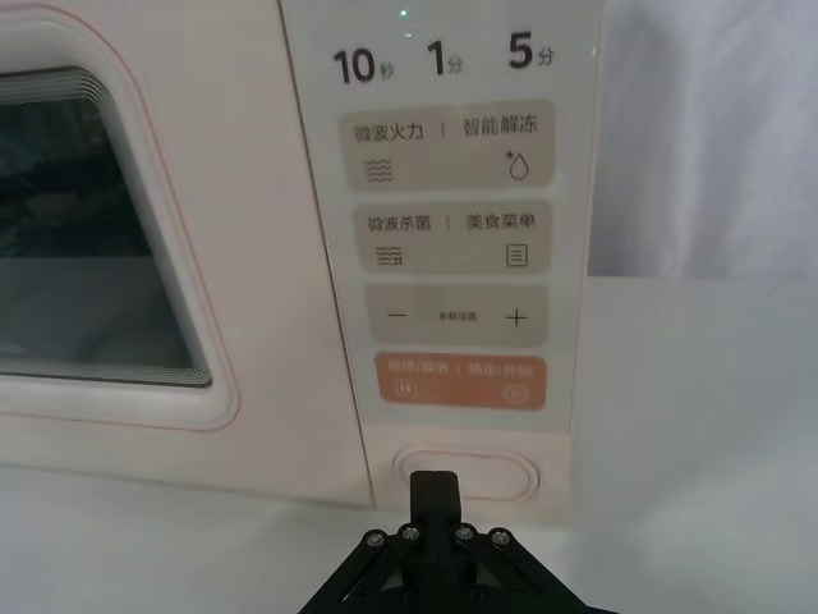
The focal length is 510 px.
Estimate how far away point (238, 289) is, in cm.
17.7
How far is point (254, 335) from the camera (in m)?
0.186
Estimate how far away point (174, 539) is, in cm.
23.3
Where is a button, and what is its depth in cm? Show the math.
Position in the image: (504, 316)
Opposite edges: (369, 315), (547, 316)
Span in pixels = sqrt((547 - 369)^2 + (316 - 315)^2) = 178 px
True span: about 5.7 cm
Depth = focal length * true span / span in pixels = 510 * 5.7 / 178 = 16.3 cm
